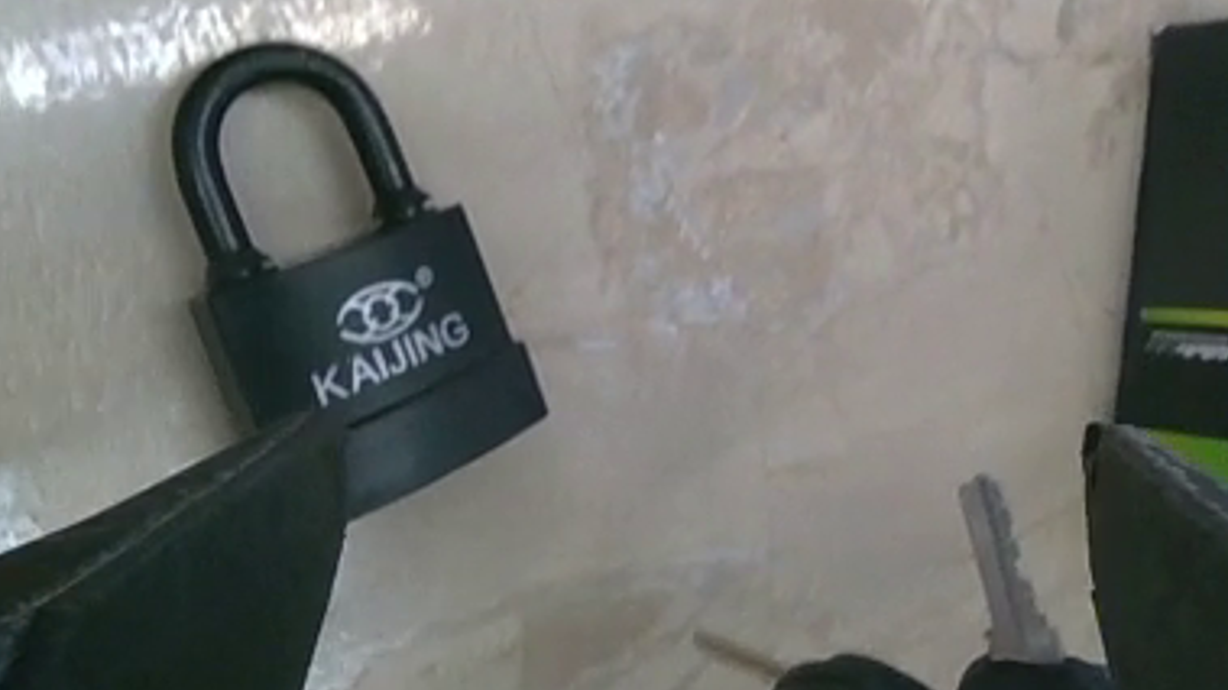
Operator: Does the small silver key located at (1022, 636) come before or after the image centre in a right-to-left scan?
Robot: Before
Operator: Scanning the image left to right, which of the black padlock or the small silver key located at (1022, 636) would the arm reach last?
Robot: The small silver key
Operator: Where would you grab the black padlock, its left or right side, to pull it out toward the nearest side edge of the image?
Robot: Left
